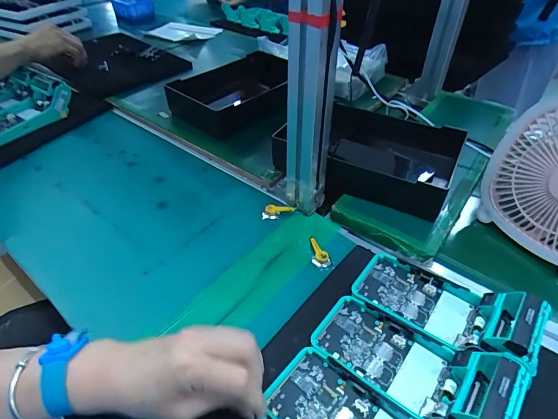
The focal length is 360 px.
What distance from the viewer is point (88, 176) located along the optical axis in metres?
0.588

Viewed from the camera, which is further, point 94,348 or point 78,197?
point 78,197

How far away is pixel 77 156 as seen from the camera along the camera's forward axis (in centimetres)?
62.5

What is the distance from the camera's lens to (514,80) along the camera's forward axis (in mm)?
1123

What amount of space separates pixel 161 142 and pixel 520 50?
1.060 m

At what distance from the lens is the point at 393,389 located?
326 mm

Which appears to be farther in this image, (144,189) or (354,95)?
(354,95)

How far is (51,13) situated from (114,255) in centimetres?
101.5

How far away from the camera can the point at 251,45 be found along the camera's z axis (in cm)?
95.1

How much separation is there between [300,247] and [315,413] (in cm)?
20.5

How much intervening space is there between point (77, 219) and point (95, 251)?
70 mm

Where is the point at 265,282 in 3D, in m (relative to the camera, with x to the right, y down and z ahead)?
(-0.017, 0.088, 0.434)

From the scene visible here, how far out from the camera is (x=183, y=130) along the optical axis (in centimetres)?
66.3

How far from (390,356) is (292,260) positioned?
0.163 m

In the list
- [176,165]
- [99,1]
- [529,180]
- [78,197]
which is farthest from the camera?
[99,1]

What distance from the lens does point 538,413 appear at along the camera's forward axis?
1.073 ft

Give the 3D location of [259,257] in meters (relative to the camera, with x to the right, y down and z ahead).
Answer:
(-0.024, 0.061, 0.457)

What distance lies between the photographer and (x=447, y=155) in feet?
1.940

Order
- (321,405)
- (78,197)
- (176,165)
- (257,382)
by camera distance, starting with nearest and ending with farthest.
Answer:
(257,382) → (321,405) → (78,197) → (176,165)

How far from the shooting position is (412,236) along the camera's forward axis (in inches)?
18.51

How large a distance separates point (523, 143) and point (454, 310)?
24.1 centimetres

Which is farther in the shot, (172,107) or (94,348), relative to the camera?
(172,107)

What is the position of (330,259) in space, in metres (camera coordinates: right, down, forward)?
(0.066, 0.064, 0.465)
